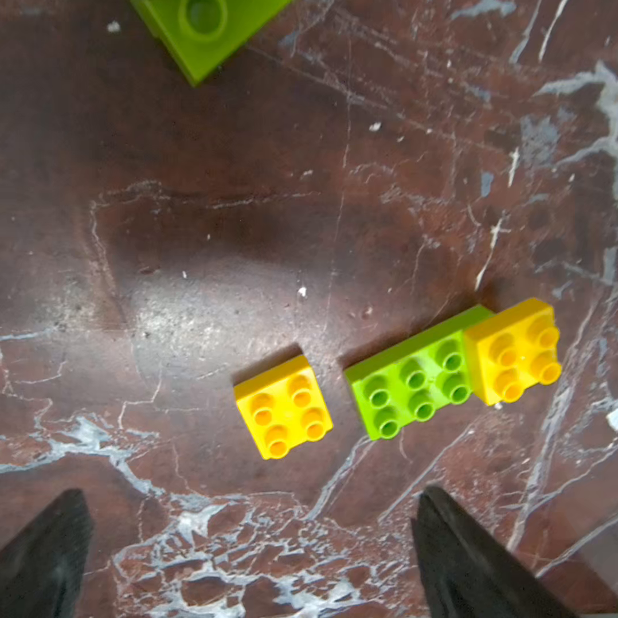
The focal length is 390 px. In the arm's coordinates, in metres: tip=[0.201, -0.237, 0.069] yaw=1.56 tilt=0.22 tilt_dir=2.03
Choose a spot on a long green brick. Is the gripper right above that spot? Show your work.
Long green brick: pixel (409, 388)
Where the gripper would land: (222, 369)
Error right in the picture ≈ 0.073 m
Error up in the picture ≈ -0.007 m
Picture right, in the arm's axes = (cos(yaw), sin(yaw)) = (cos(1.56), sin(1.56)) = (0.011, 1.000)
Picture up, in the arm's axes = (-sin(yaw), cos(yaw)) = (-1.000, 0.011)
Move = error right × picture right + error up × picture up = 0.073 × (0.011, 1.000) + (-0.007) × (-1.000, 0.011) = (0.008, 0.073) m
Goal = tip + move = (0.201, -0.237) + (0.008, 0.073) = (0.209, -0.164) m
Length of the move = √(0.008² + 0.073²) = 0.073 m
Lined up (within 0.02 m)? 0.073 ≥ 0.02, so no
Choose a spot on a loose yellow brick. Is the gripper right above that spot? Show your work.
Loose yellow brick: pixel (283, 410)
Where the gripper would land: (222, 369)
Error right in the picture ≈ 0.023 m
Error up in the picture ≈ -0.014 m
Picture right, in the arm's axes = (cos(yaw), sin(yaw)) = (cos(1.56), sin(1.56)) = (0.011, 1.000)
Picture up, in the arm's axes = (-sin(yaw), cos(yaw)) = (-1.000, 0.011)
Move = error right × picture right + error up × picture up = 0.023 × (0.011, 1.000) + (-0.014) × (-1.000, 0.011) = (0.014, 0.023) m
Goal = tip + move = (0.201, -0.237) + (0.014, 0.023) = (0.215, -0.214) m
Length of the move = √(0.014² + 0.023²) = 0.027 m
Lined up (within 0.02 m)? 0.027 ≥ 0.02, so no
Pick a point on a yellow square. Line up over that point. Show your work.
Yellow square: pixel (515, 351)
Where the gripper would land: (222, 369)
Error right in the picture ≈ 0.110 m
Error up in the picture ≈ 0.008 m
Picture right, in the arm's axes = (cos(yaw), sin(yaw)) = (cos(1.56), sin(1.56)) = (0.011, 1.000)
Picture up, in the arm's axes = (-sin(yaw), cos(yaw)) = (-1.000, 0.011)
Move = error right × picture right + error up × picture up = 0.110 × (0.011, 1.000) + 0.008 × (-1.000, 0.011) = (-0.007, 0.110) m
Goal = tip + move = (0.201, -0.237) + (-0.007, 0.110) = (0.194, -0.127) m
Length of the move = √((-0.007)² + 0.110²) = 0.110 m
Already lined up (within 0.02 m)? 0.110 ≥ 0.02, so no
